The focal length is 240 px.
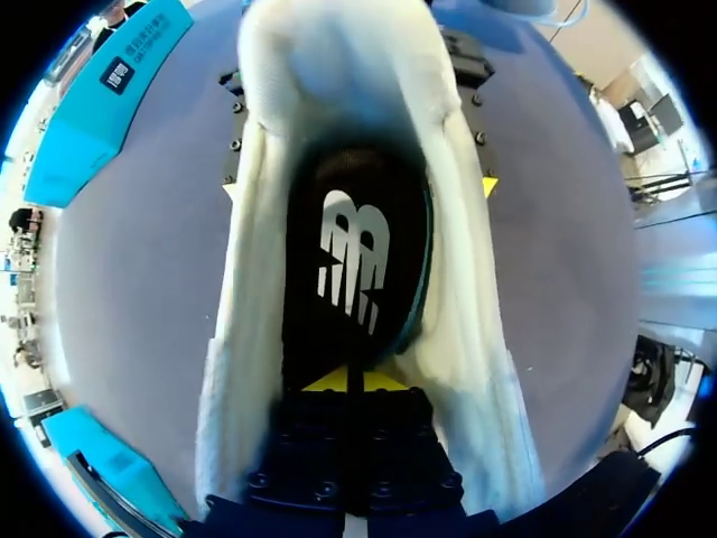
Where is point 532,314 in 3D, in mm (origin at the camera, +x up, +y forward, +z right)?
(-28, 132, 124)

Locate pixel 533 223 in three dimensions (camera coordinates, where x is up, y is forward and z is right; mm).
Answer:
(37, 133, 128)

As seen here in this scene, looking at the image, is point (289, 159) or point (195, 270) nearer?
point (289, 159)

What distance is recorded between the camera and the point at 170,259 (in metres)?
0.144

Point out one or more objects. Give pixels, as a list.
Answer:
- black insole (353, 258)

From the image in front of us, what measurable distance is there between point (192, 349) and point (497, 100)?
0.321 metres

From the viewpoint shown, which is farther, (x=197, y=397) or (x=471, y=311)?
(x=197, y=397)

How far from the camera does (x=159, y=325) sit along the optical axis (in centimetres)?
14.3

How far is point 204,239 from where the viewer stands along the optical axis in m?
0.143

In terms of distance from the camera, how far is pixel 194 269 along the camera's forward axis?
0.143m

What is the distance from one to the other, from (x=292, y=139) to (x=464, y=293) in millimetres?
66

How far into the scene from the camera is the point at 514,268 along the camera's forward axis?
0.133 metres

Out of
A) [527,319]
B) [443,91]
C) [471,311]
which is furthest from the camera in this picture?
[527,319]

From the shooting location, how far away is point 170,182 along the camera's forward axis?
146mm

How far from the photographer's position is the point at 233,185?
8.3cm

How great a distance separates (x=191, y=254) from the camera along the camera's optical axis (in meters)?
0.143

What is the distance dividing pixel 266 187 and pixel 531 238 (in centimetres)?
16.6

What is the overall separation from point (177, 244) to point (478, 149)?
20.2cm
